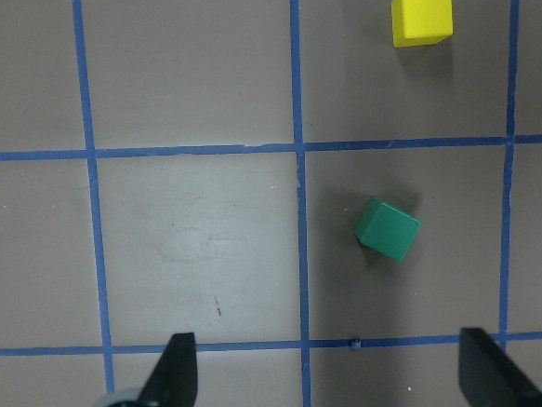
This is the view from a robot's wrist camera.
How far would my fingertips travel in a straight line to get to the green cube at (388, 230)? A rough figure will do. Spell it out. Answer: thirty-one centimetres
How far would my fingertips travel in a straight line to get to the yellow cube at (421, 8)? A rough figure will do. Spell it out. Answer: thirty-seven centimetres
